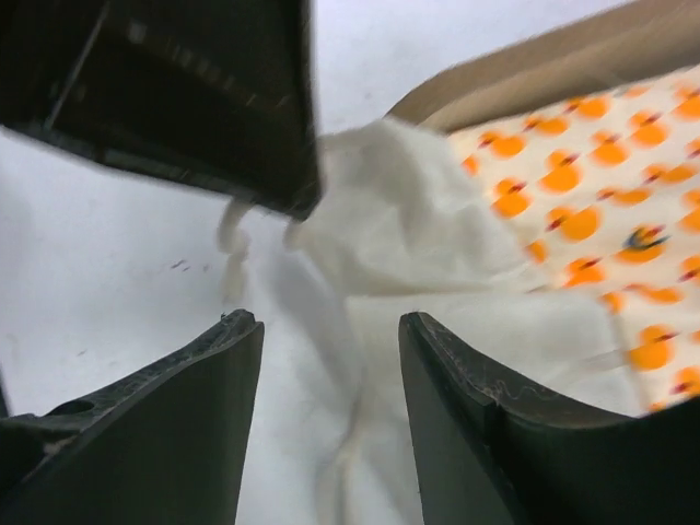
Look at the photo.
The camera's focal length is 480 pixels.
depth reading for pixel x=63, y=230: 0.280 m
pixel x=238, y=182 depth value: 0.114 m
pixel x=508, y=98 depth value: 0.189 m
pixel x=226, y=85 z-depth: 0.098 m
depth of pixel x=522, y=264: 0.178 m
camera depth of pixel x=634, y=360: 0.159 m
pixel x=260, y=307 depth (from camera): 0.286 m
